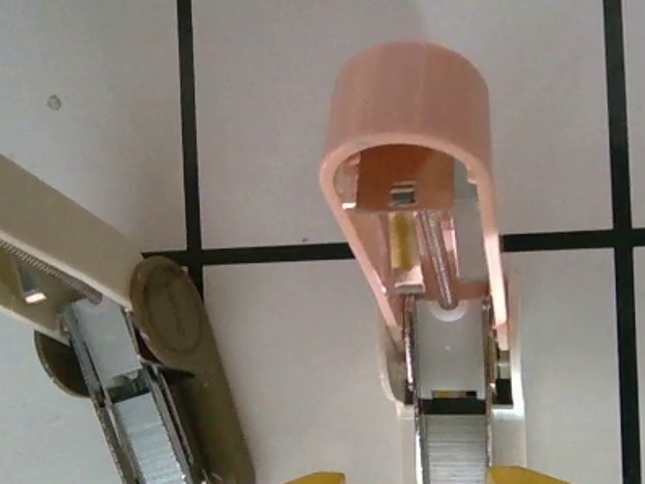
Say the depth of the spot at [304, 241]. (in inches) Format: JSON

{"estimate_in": 6.0}

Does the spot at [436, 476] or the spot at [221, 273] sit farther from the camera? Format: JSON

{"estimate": "spot at [221, 273]"}

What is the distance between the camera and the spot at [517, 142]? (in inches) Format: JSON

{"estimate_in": 5.4}

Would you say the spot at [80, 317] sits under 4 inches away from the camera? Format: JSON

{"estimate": false}

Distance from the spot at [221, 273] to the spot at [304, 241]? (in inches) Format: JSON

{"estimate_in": 0.9}

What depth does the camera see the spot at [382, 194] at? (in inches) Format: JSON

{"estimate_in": 3.2}

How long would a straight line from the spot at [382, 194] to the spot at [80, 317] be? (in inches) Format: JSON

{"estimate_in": 3.5}

